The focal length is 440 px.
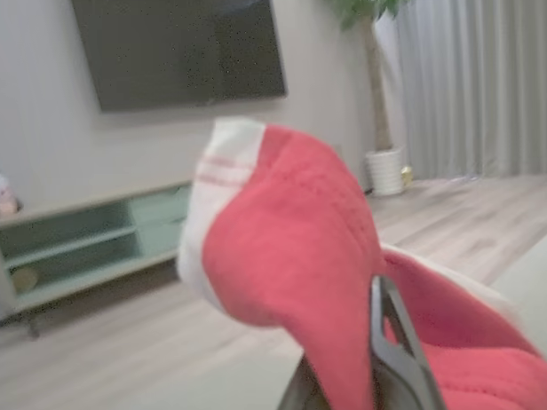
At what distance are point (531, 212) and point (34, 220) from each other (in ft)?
8.150

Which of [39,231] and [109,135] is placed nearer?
[39,231]

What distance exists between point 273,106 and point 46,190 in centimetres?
150.3

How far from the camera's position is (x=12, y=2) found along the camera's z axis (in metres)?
2.252

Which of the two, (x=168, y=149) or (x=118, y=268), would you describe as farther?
(x=168, y=149)

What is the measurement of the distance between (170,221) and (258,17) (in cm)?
149.5

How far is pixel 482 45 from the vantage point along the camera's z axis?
3496 mm

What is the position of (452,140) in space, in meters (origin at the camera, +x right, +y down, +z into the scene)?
(1.626, -0.602, 3.870)

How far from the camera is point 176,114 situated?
8.969 feet

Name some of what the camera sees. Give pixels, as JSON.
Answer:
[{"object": "cloth", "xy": [288, 239]}]

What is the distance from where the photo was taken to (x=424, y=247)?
6.830ft

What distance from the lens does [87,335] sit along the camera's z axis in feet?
6.184

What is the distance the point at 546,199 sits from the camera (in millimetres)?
2509

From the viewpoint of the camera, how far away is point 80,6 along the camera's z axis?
2.342 meters

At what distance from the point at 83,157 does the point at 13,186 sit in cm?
33.4

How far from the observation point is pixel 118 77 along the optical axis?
2446 mm

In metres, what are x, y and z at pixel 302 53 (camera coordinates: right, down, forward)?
(0.222, -1.090, 3.328)

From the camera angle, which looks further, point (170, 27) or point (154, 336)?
point (170, 27)
